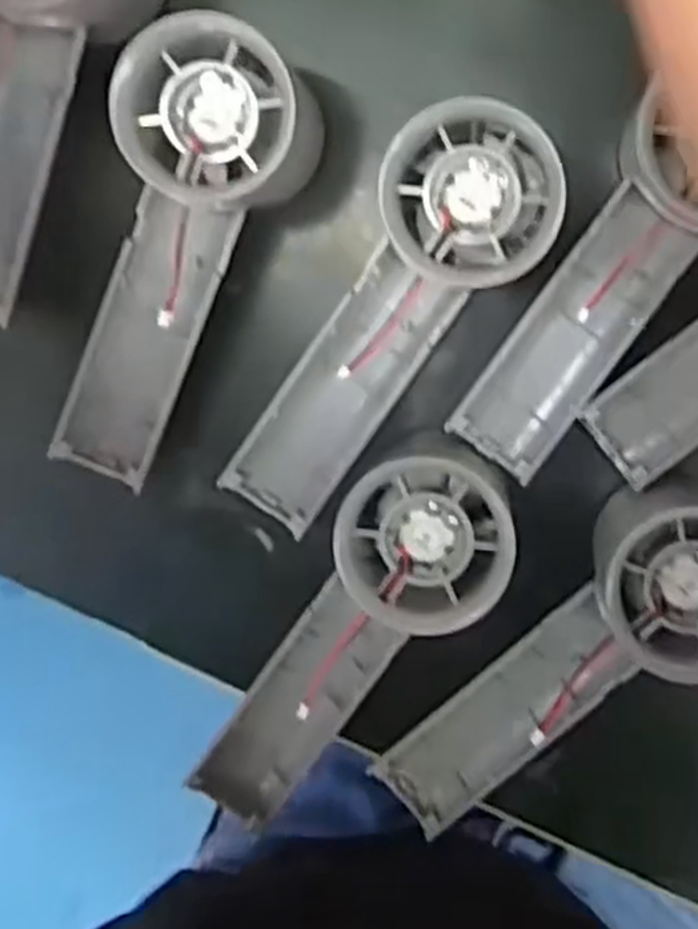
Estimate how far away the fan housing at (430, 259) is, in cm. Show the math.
Edges: (524, 113), (261, 511)
True span ~ 15.9 cm
Span in the image = sqrt((524 - 261)**2 + (511 - 113)**2) = 477 px
Focal length ~ 920 px
Depth = focal length * true span / span in the image = 920 * 15.9 / 477 = 30.7 cm
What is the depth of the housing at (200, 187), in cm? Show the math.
Edges: (275, 48), (51, 459)
True span ~ 16.0 cm
Span in the image = sqrt((275 - 51)**2 + (459 - 48)**2) = 468 px
Depth = focal length * true span / span in the image = 920 * 16.0 / 468 = 31.5 cm
